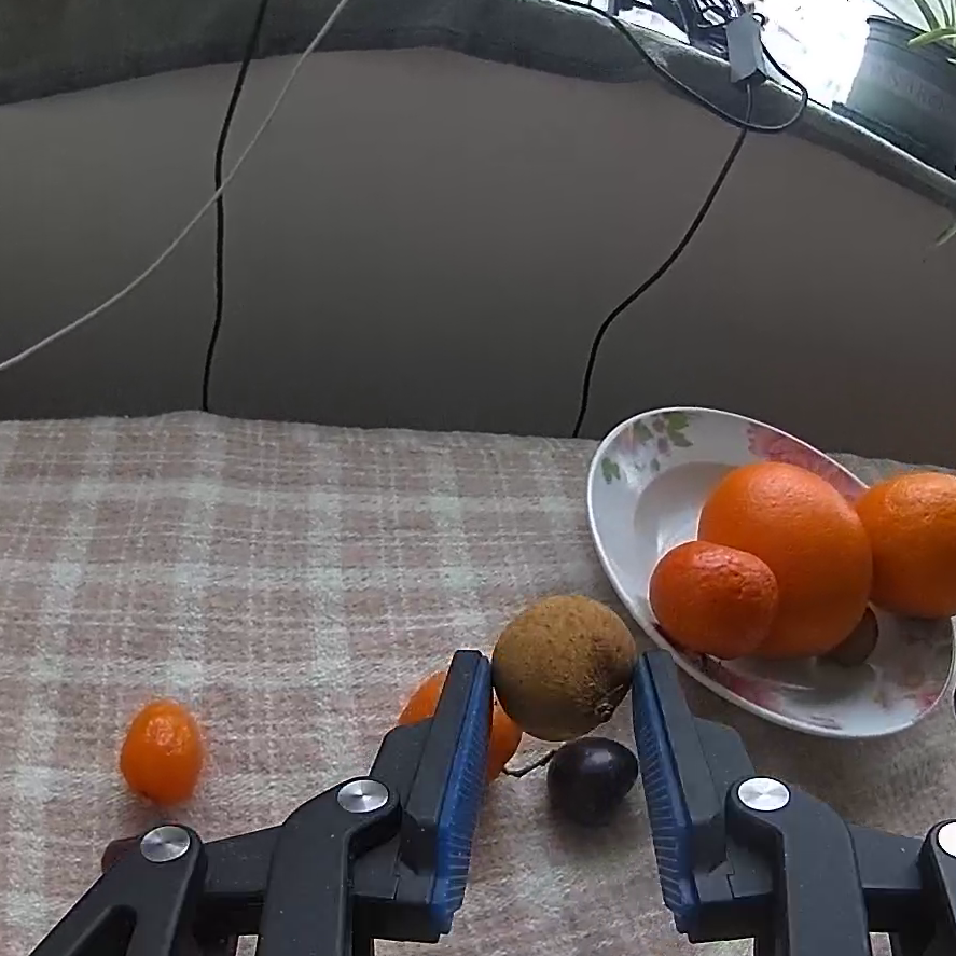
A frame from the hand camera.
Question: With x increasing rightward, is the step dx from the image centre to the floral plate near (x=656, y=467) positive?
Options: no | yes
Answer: yes

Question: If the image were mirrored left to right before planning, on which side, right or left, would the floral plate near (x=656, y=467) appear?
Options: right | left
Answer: left

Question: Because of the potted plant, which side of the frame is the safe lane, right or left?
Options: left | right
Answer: left

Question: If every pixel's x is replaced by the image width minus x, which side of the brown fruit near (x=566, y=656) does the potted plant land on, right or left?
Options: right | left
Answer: left

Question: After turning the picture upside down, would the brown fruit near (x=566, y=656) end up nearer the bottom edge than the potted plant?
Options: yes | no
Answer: no

